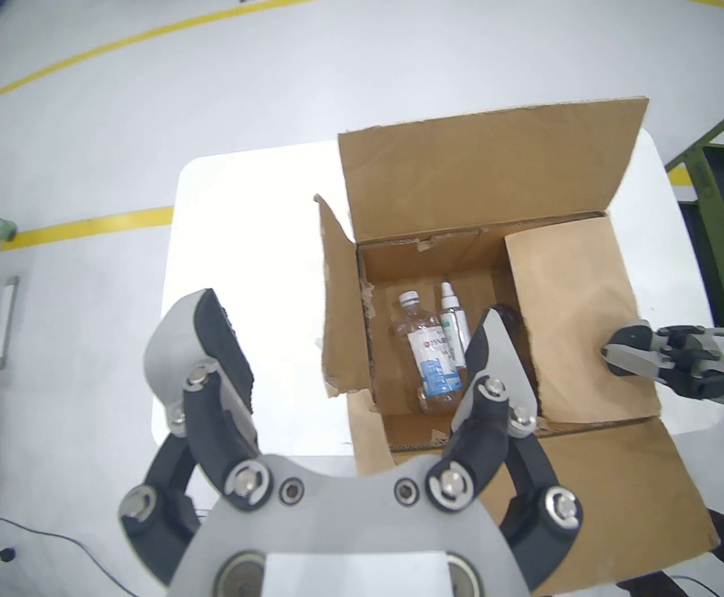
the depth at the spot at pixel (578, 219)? 310 millimeters
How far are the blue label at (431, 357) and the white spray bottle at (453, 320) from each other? 75 millimeters
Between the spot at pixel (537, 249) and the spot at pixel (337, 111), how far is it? 1349 millimeters
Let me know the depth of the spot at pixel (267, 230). 522 millimeters
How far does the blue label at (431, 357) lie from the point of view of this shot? 380 millimeters
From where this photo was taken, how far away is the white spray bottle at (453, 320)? 416 millimeters
